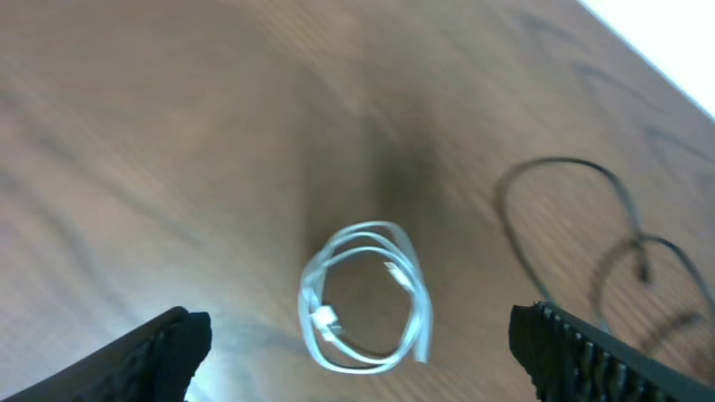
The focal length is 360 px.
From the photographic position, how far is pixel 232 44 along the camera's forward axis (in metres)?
0.33

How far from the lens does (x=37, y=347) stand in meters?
0.24

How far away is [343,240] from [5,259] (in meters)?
0.24

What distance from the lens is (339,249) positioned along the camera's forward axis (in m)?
0.30

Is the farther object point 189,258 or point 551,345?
point 189,258

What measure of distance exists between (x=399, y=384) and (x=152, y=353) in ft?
0.83

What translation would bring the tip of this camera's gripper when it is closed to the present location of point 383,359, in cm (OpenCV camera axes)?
(2.0, 9.3, 19.6)

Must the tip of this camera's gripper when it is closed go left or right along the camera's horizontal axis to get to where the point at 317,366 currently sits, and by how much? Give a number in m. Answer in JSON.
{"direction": "left", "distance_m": 0.032}

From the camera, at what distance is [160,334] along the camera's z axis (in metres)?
0.08

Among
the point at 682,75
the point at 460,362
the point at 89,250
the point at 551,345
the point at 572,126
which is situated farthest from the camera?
the point at 682,75

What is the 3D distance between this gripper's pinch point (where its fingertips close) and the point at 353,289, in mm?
208

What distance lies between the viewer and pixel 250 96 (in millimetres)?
322

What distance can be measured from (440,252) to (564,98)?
0.813ft

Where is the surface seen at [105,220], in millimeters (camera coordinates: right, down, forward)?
(-190, 14, 268)

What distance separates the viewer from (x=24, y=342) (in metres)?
0.24

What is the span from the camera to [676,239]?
0.40m

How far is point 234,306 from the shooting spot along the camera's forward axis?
0.27 metres

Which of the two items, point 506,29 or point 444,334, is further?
point 506,29

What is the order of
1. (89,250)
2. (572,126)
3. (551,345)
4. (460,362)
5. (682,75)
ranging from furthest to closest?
1. (682,75)
2. (572,126)
3. (460,362)
4. (89,250)
5. (551,345)

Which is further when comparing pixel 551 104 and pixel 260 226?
pixel 551 104

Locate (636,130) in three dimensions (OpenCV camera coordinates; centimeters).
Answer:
(33.1, -8.6, 43.1)

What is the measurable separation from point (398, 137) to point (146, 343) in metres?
0.30

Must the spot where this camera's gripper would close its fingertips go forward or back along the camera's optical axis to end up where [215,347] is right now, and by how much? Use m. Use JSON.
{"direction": "forward", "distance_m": 0.169}

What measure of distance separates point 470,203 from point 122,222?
29.6cm

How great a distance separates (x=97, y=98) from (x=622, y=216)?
0.52m

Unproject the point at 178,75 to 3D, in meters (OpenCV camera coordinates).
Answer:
(-0.157, -0.109, 0.310)

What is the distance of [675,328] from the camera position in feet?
1.21
